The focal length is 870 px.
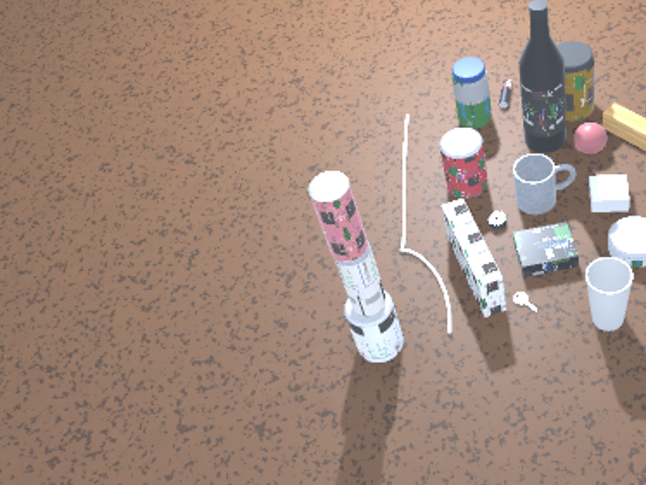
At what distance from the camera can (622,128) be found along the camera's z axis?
1519mm

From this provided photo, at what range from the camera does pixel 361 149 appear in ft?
5.497

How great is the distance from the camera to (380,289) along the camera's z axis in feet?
4.147

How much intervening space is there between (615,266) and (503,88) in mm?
533

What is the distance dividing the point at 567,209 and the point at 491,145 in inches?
8.32

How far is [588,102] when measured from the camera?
5.114ft

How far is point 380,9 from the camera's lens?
194.5 cm

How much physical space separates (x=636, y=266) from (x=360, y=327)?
45.6 cm

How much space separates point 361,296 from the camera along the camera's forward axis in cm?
124.7

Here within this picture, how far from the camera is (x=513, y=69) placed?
1.719 m

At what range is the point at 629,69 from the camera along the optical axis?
5.395 ft

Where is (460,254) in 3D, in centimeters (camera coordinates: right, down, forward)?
(22.4, 2.0, 140.1)

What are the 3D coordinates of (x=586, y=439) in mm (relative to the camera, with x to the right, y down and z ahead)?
(370, 276, 1208)
